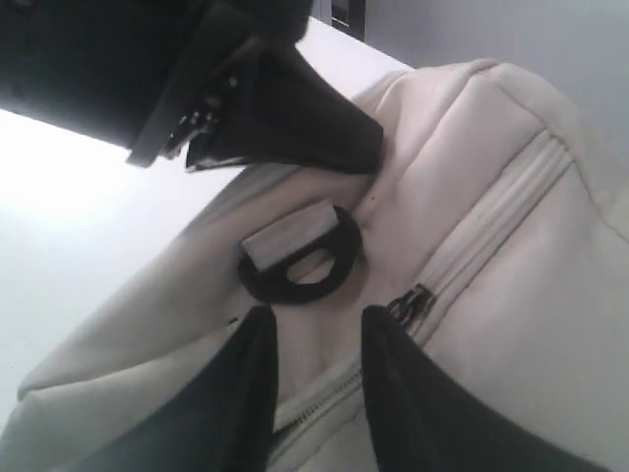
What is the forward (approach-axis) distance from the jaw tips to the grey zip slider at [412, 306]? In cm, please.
4.5 centimeters.
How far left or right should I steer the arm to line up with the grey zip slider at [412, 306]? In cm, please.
Right 3.5 centimeters.
